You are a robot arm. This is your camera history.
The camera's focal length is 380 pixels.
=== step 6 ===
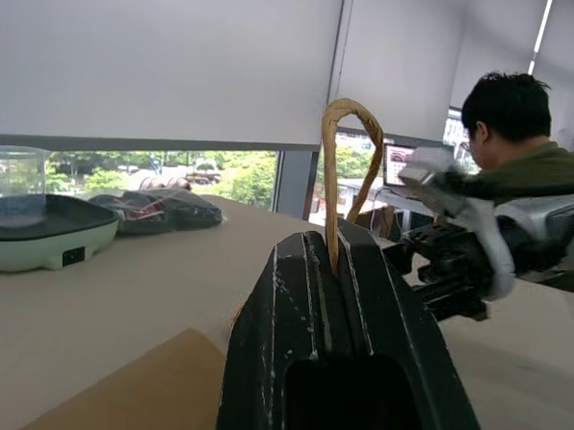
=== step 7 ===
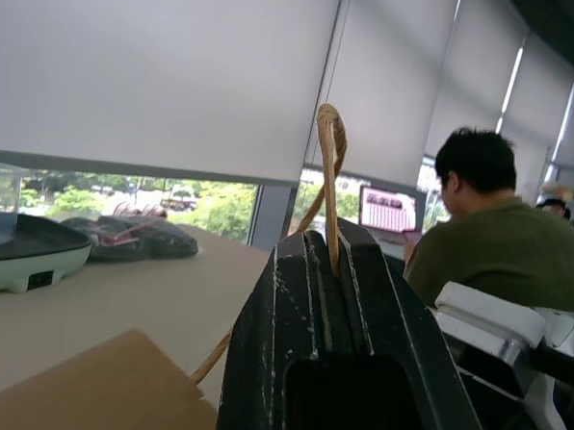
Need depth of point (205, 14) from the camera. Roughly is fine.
38 inches
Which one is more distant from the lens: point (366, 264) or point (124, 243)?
point (124, 243)
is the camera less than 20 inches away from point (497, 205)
nope
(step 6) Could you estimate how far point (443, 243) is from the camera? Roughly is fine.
10 inches
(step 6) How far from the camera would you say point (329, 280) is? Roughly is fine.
3 inches
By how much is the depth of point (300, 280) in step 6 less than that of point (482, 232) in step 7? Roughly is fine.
31 inches
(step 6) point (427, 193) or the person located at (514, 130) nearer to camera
point (427, 193)
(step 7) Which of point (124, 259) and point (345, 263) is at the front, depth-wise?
point (345, 263)
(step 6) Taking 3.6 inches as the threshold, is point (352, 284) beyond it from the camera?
nope
